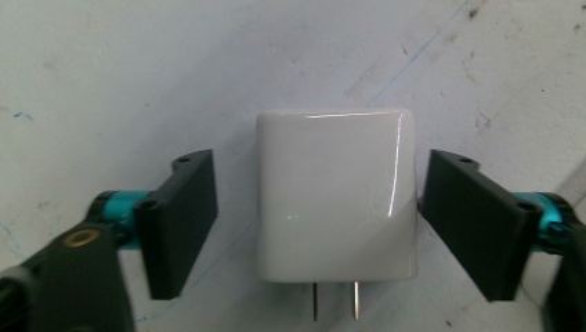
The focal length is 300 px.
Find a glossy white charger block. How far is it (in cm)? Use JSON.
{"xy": [336, 162], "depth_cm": 8.8}
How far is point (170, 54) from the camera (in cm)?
11.2
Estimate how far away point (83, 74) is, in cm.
11.2
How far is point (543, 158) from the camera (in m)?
0.11
